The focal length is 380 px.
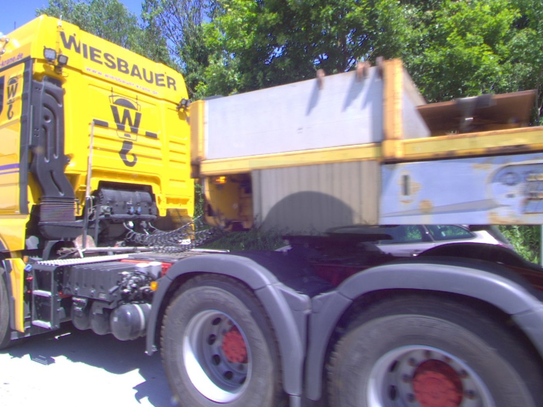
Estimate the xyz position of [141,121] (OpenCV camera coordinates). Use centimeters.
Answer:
(-174, -105, 514)

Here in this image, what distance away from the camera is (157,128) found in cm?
539

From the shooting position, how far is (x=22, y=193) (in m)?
3.98

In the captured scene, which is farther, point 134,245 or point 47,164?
point 134,245

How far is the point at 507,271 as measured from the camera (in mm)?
3040

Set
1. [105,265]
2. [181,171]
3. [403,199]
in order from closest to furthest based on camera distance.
[403,199], [105,265], [181,171]

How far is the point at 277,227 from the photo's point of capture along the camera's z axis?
2790mm

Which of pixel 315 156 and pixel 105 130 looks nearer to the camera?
pixel 315 156

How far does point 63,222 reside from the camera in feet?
13.8

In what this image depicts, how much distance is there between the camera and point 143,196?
5.17 m

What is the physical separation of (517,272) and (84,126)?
458 centimetres

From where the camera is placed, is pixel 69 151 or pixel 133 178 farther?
pixel 133 178

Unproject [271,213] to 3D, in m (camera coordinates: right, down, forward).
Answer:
(0.00, 0.07, 2.84)

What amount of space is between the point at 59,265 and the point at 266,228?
2.18 meters

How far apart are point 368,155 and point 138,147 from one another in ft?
12.8

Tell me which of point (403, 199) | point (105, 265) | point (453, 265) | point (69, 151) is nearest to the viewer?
point (403, 199)

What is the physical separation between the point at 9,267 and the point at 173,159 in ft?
7.97

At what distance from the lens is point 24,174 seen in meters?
3.90

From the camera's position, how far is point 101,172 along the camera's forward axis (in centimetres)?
472

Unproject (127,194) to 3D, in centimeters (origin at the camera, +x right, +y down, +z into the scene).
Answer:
(-186, -11, 497)

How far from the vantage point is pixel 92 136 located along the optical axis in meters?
4.36

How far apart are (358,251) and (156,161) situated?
319 cm

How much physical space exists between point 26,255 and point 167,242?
150 centimetres
